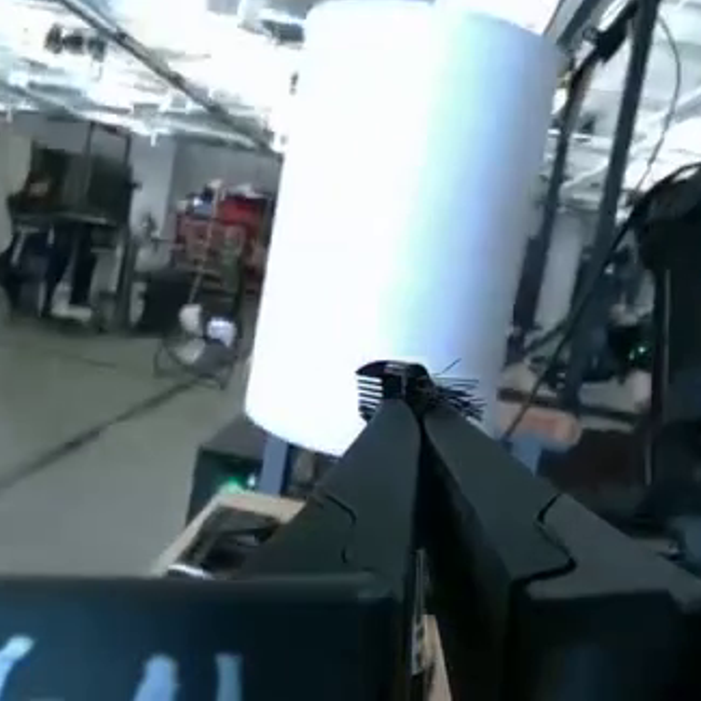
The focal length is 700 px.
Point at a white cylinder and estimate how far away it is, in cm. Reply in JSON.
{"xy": [428, 78], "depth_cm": 38.4}
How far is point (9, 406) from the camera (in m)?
3.646
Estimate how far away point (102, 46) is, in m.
4.410
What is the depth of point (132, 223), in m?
4.729
